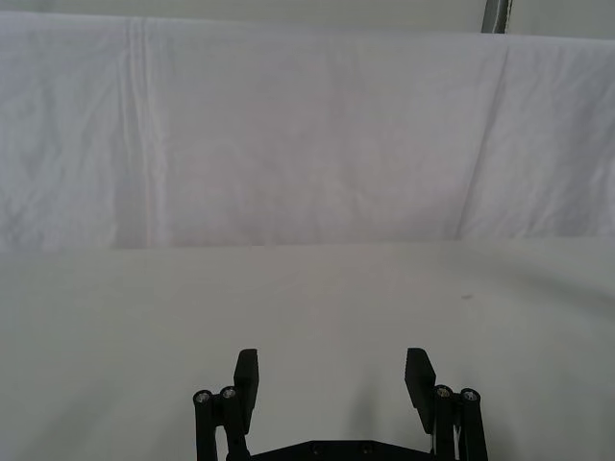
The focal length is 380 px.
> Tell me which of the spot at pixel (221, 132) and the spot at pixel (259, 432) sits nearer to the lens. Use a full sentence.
Between the spot at pixel (221, 132) and the spot at pixel (259, 432), the lens is nearest to the spot at pixel (259, 432).
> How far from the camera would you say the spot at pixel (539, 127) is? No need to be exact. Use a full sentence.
Measured from the camera, the spot at pixel (539, 127) is 60 cm away.
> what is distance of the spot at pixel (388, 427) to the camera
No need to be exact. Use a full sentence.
The spot at pixel (388, 427) sits 30 cm from the camera.
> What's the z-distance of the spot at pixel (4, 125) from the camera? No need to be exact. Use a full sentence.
Measured from the camera, the spot at pixel (4, 125) is 51 cm away.
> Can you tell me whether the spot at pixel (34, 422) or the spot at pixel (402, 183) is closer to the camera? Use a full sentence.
Between the spot at pixel (34, 422) and the spot at pixel (402, 183), the one closer to the camera is the spot at pixel (34, 422).
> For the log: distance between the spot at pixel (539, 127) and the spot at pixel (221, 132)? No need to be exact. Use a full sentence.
Going straight from the spot at pixel (539, 127) to the spot at pixel (221, 132) covers 49 cm.
